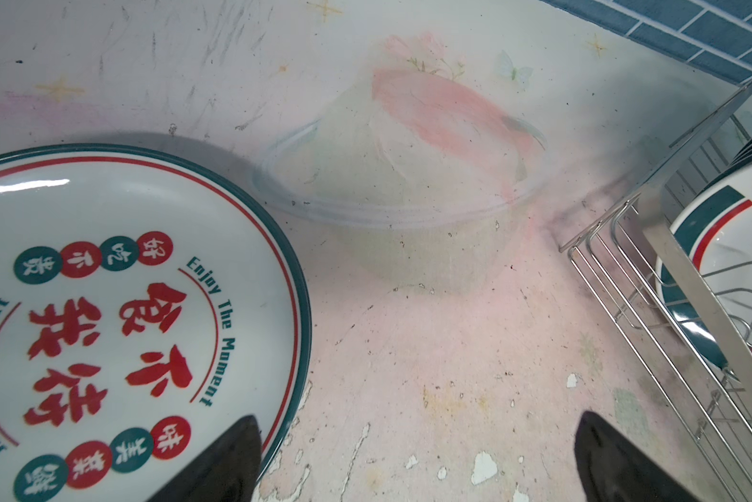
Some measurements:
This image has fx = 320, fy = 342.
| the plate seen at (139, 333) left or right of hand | left |
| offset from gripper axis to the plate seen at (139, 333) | left 14.8 cm; down 3.2 cm |
